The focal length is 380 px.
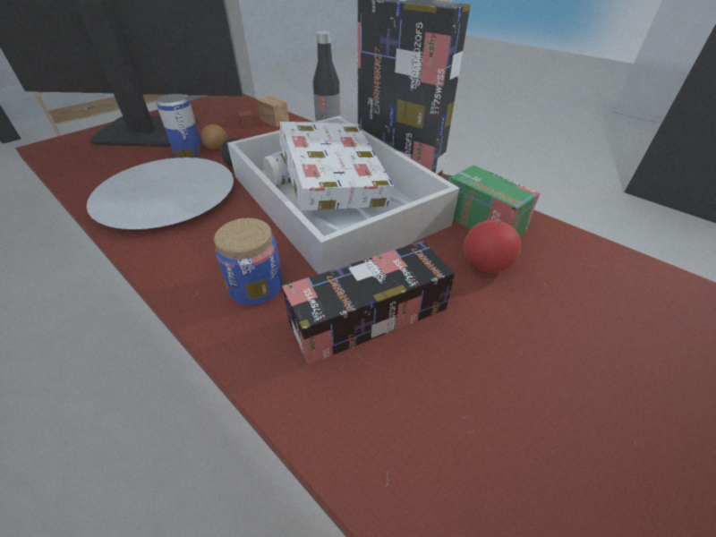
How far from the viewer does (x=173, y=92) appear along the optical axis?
89.7 cm

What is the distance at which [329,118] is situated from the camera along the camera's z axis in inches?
33.13

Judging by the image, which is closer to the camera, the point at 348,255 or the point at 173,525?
the point at 348,255

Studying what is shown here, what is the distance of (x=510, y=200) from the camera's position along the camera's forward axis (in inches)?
23.02

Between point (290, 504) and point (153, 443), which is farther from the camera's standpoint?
point (153, 443)

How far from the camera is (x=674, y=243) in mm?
1663

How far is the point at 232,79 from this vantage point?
0.868 metres

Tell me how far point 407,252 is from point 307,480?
11.40 inches

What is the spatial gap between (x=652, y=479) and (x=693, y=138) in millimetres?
1955

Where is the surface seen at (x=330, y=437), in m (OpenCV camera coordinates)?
(-0.029, 0.176, 0.393)

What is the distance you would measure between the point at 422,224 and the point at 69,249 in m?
1.701

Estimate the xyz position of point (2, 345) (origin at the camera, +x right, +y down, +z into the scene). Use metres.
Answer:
(-1.195, 0.257, 1.264)

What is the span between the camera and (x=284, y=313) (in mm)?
518

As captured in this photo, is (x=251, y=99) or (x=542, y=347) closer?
(x=542, y=347)

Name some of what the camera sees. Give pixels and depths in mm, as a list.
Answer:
- box [333,166]: 636 mm
- plate [159,193]: 741 mm
- bottle [326,80]: 813 mm

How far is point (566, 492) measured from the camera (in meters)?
0.354

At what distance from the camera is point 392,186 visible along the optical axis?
2.070 ft

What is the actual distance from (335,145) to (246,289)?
0.330 metres
